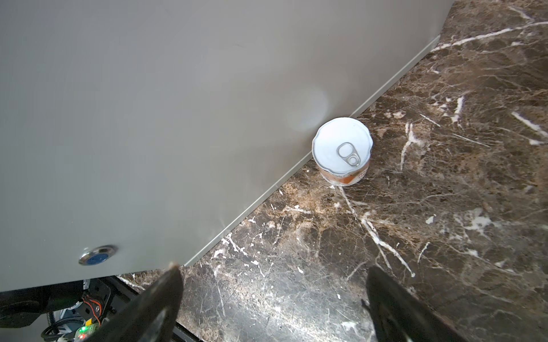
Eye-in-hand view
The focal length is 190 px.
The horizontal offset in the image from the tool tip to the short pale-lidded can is 4 in right.
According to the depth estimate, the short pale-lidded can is 10 in from the camera.
